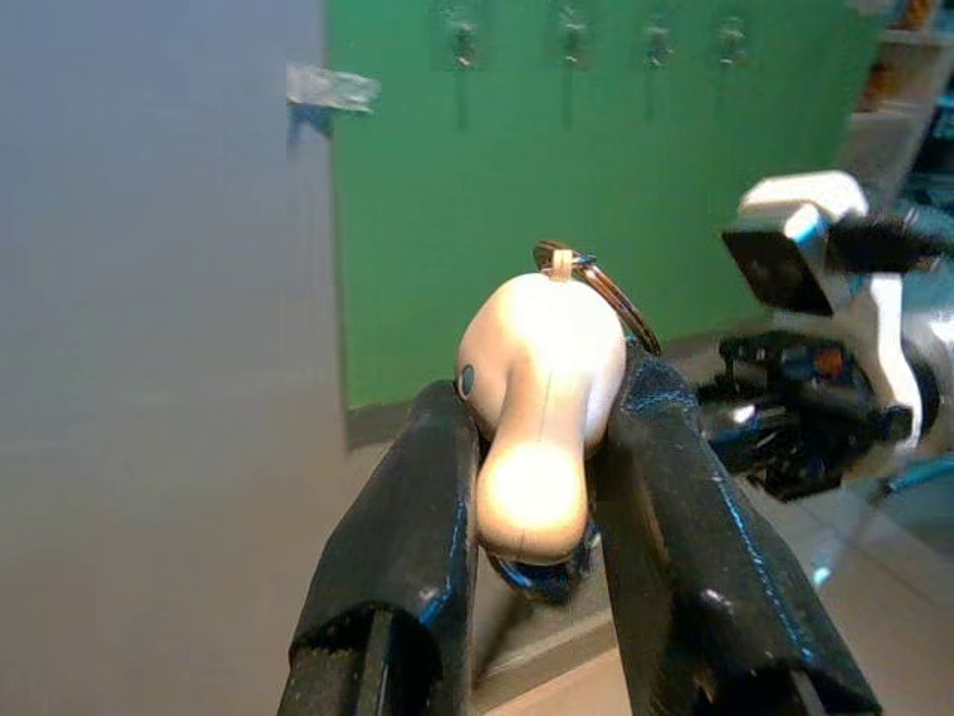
I'm curious how wide the white key fob is. Measure in metres.
Answer:
0.022m
For this image, determine the depth of the white key fob. Measure in metres.
Answer:
0.080m
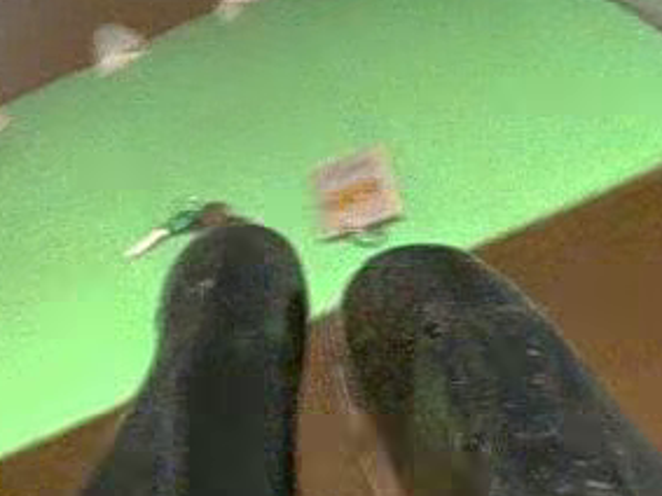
I'm curious how wide the small card is. Measure in metres.
Answer:
0.050m
For this image, determine the depth of the small card. Measure in metres.
Answer:
0.598m
